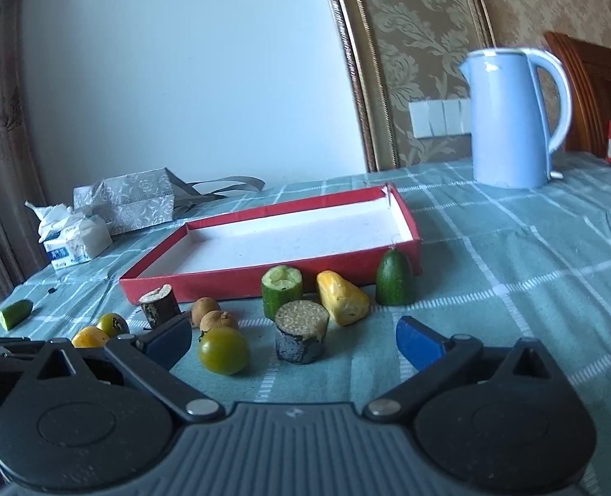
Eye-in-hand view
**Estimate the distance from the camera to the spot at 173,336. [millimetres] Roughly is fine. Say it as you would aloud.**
one hundred five millimetres

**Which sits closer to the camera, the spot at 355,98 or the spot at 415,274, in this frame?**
the spot at 415,274

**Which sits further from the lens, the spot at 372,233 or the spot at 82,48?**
the spot at 82,48

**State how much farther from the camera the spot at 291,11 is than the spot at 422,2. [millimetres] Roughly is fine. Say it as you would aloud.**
one hundred five millimetres

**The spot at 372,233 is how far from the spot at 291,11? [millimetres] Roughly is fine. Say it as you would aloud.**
six hundred eighty-seven millimetres

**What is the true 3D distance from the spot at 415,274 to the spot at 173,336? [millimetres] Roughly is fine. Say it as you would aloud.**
two hundred fourteen millimetres

